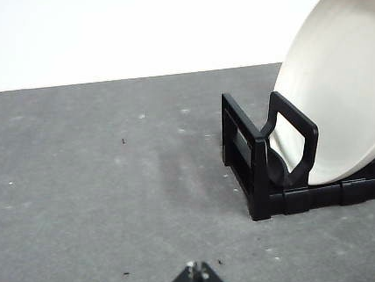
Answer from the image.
Exercise: find the lateral displacement from the fingertips to the white plate at [353, 76]. In m, please.
Right by 0.146 m
fingertips to the white plate at [353, 76], forward component along the gripper's pointing direction only in m?
0.276 m
End effector frame, image vertical: up or down toward the white plate at [353, 76]?
Up
